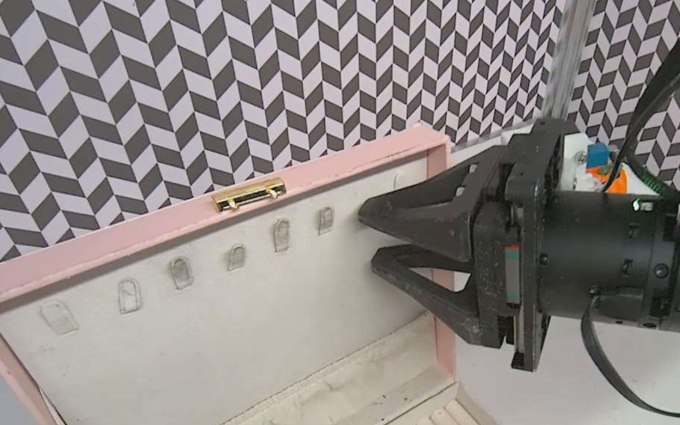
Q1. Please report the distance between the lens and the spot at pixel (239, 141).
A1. ~621mm

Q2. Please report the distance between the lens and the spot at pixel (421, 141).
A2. ~301mm

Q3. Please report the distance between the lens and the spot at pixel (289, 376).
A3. ~324mm

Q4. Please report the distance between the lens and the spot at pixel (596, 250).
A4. ~205mm

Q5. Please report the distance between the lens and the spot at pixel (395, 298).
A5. ~343mm

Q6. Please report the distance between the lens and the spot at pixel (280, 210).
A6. ~274mm

